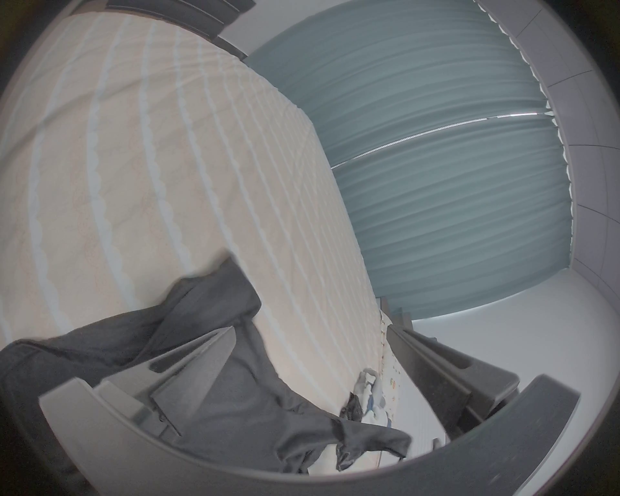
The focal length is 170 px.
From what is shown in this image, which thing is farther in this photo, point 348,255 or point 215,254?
point 348,255

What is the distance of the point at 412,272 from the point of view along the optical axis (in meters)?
1.371

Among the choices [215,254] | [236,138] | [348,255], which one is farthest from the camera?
[348,255]

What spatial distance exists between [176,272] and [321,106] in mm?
1605

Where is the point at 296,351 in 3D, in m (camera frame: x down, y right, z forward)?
(0.202, -0.024, 0.292)

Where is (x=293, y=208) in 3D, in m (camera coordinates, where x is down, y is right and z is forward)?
(-0.104, -0.041, 0.437)

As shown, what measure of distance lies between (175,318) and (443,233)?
163.8 centimetres

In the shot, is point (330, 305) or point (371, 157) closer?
point (330, 305)

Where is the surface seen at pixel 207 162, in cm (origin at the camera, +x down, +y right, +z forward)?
(-13.5, -16.2, 22.3)

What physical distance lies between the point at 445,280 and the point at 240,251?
1.740 m

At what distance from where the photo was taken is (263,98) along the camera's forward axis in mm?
449

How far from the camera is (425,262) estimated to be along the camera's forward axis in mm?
1298

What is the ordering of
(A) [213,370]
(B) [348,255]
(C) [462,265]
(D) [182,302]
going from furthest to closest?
1. (C) [462,265]
2. (B) [348,255]
3. (D) [182,302]
4. (A) [213,370]

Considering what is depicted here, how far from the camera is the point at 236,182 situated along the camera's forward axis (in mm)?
274

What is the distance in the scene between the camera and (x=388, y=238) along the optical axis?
4.461 ft

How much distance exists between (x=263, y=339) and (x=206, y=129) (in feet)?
1.210

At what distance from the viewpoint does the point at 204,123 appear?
0.225 metres

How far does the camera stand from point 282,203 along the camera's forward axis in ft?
1.293

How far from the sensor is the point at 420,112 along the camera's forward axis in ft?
2.986

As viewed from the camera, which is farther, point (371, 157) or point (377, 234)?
point (377, 234)

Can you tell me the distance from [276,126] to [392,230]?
1.203 meters

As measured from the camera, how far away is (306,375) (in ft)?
0.966

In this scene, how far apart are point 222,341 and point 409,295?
1.772m
